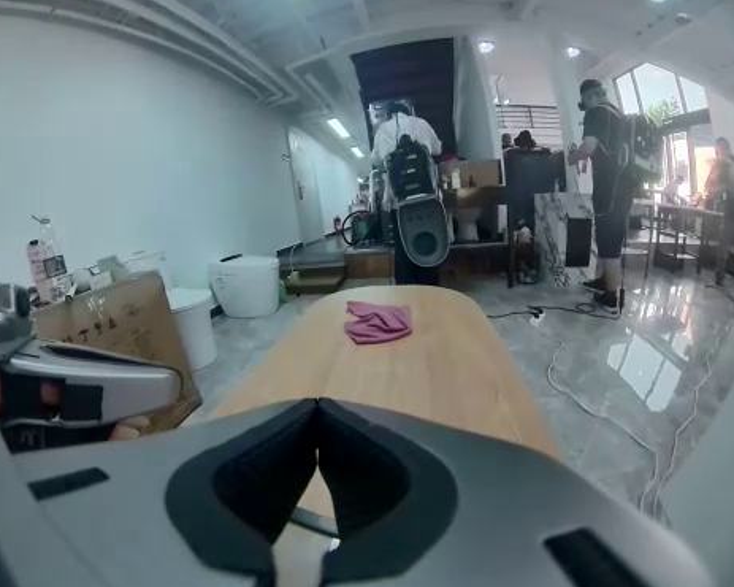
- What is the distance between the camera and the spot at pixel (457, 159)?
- It's roughly 2.42 metres from the lens.
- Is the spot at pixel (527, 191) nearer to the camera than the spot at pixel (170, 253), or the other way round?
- The spot at pixel (170, 253) is in front.
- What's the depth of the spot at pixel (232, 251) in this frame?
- Approximately 2.02 metres.
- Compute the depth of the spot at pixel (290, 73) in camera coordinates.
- It's 2.01 metres away.
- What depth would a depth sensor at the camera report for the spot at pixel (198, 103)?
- Around 1.44 metres.
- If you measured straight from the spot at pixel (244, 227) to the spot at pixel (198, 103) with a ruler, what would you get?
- They're about 1.31 metres apart.
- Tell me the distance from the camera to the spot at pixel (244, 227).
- Estimated at 2.21 metres.
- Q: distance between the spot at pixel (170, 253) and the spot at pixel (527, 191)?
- Close to 3.31 metres.
